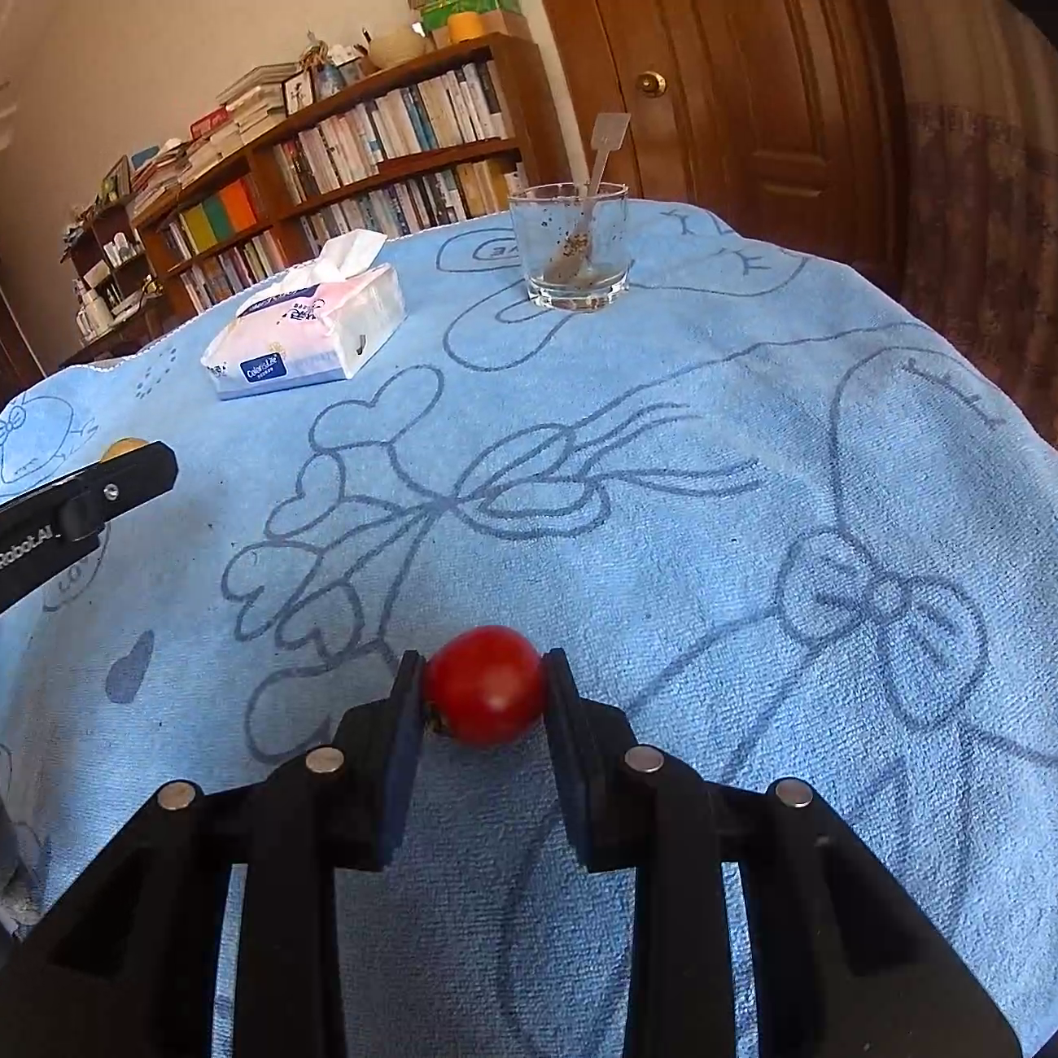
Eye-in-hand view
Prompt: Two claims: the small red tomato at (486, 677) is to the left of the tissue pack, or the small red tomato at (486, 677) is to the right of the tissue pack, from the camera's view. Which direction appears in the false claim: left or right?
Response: left

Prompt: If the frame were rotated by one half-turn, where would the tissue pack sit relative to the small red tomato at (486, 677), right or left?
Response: right

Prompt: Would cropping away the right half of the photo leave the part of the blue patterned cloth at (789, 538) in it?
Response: no

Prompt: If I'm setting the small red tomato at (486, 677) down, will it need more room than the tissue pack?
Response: no

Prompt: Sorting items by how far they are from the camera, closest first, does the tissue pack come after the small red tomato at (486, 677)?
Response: yes

